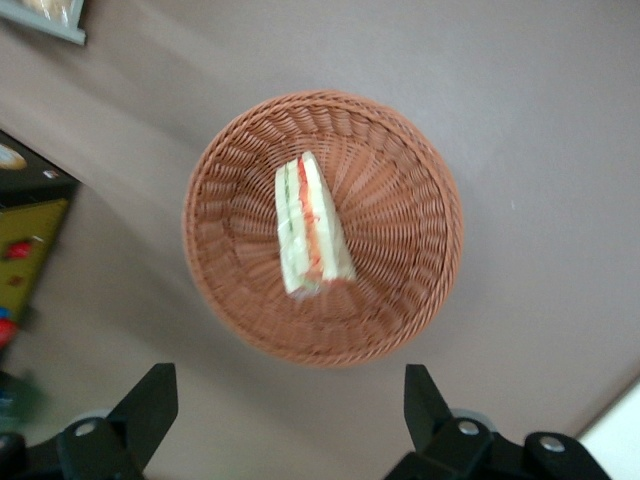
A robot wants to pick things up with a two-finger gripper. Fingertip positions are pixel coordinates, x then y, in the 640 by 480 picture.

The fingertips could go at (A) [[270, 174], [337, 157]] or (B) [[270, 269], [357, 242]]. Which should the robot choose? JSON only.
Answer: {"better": "B", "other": "slips"}

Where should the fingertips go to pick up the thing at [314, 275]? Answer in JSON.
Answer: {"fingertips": [[274, 258], [350, 242]]}

